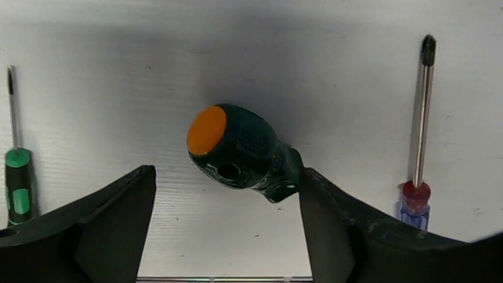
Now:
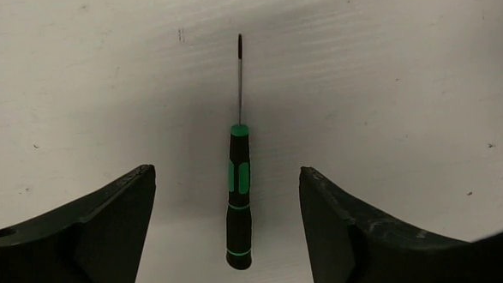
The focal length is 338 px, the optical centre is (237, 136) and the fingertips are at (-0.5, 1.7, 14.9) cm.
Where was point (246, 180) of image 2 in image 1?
[27, 202]
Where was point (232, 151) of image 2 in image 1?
[5, 177]
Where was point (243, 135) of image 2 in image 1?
[19, 166]
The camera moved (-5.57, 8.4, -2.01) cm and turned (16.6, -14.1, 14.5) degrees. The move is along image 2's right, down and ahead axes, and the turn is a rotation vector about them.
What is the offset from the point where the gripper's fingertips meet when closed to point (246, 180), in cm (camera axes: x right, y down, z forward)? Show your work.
Same point in image 1: (27, 202)
Lens distortion: small
Without the rotation = (27, 202) rotated by (-16.6, 14.1, -14.5) degrees = (146, 341)
Shift in y = 341 − 180 = 161 px
Pixels from centre = 341 − 136 = 205 px
Depth = (focal length × move down − pixels from centre × move ahead) / shift = (338 × 8.4 − 205 × (-2.01)) / 161 = (2839.2 − (-412.05)) / 161 = 3251.25 / 161 = 20.2 cm
Right of the camera = (x − centre x) × depth / focal length = (246 − 237) × 20.2 / 338 = 0.5 cm
Down from the camera = (y − centre y) × depth / focal length = (180 − 136) × 20.2 / 338 = 2.6 cm
Offset = (right, down, depth) − fingertips = (0.5, 2.6, 20.2) − (-0.5, 1.7, 14.9) = (1.0, 0.9, 5.3) cm
If I closed now, would that point be between the fingertips? no
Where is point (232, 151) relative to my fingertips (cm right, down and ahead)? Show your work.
Same point in image 1: (5, 177)
Lens distortion: small
Without the rotation = (5, 177) rotated by (-16.6, 14.1, -14.5) degrees = (124, 318)
Shift in y = 318 − 151 = 167 px
Pixels from centre = 318 − 136 = 182 px
Depth = (focal length × move down − pixels from centre × move ahead) / shift = (338 × 8.4 − 182 × (-2.01)) / 167 = (2839.2 − (-365.82)) / 167 = 3205.02 / 167 = 19.2 cm
Right of the camera = (x − centre x) × depth / focal length = (232 − 237) × 19.2 / 338 = -0.3 cm
Down from the camera = (y − centre y) × depth / focal length = (151 − 136) × 19.2 / 338 = 0.9 cm
Offset = (right, down, depth) − fingertips = (-0.3, 0.9, 19.2) − (-0.5, 1.7, 14.9) = (0.2, -0.8, 4.3) cm
If I closed now, would that point be between the fingertips? no
